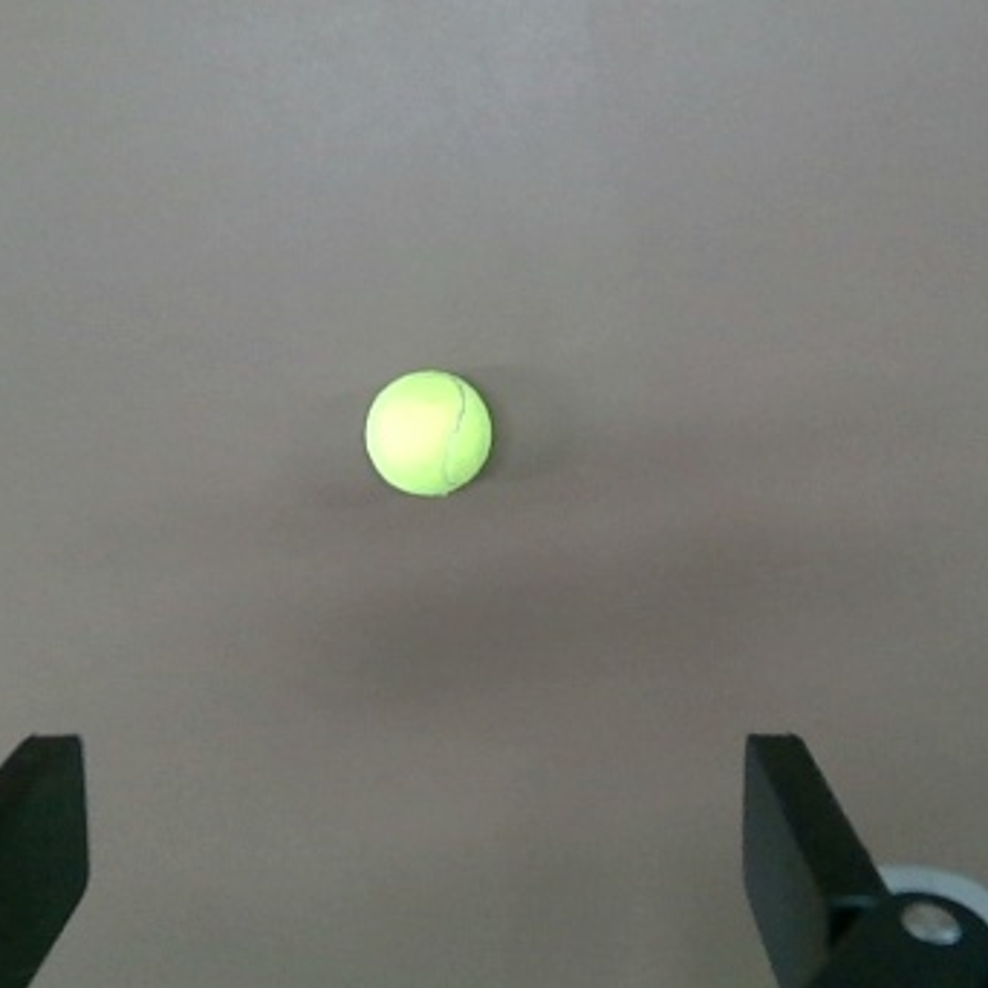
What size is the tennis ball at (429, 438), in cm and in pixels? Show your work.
Real span: about 6.4 cm
Opposite edges: (429, 371), (429, 495)
Apparent span = 495 - 371 = 124 px
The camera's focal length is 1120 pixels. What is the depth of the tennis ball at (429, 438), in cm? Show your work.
Distance = focal length * real span / apparent span = 1120 * 6.4 / 124 = 57.8 cm
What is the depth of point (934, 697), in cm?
63.5
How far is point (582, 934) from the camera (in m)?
0.659
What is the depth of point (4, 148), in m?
0.615
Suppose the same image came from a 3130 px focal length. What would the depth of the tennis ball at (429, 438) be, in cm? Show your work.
Distance = focal length * real span / apparent span = 3130 * 6.4 / 124 = 161.5 cm
